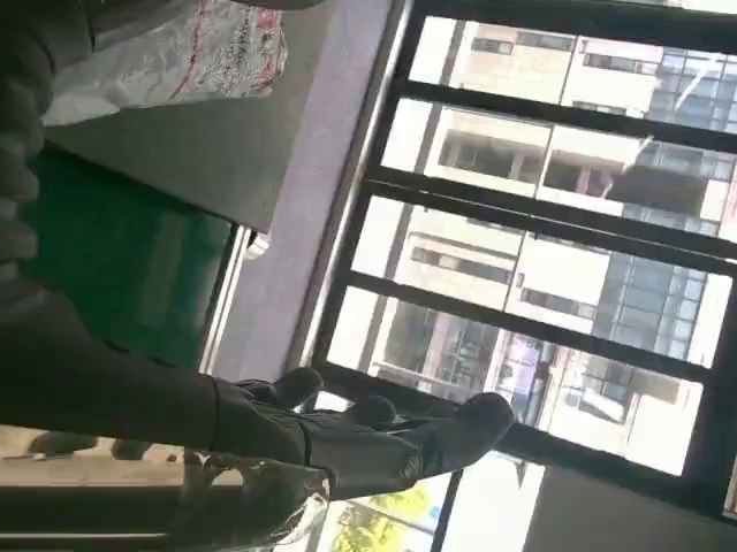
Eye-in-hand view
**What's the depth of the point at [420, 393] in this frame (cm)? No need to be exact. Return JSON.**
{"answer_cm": 227}

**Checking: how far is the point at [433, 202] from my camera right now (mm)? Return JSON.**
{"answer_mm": 2362}

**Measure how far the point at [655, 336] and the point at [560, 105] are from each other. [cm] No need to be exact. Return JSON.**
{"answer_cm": 111}

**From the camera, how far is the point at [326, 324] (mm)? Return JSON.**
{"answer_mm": 2425}

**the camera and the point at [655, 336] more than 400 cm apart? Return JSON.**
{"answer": false}

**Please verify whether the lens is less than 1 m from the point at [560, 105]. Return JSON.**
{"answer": false}

